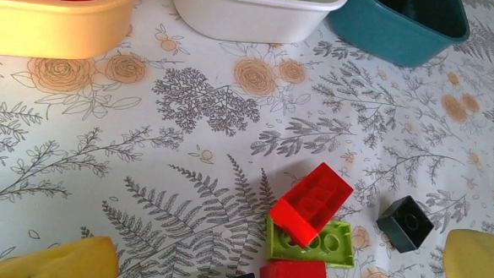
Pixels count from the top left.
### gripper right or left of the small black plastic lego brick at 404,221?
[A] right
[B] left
[B] left

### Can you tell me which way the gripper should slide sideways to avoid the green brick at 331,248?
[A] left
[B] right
[A] left

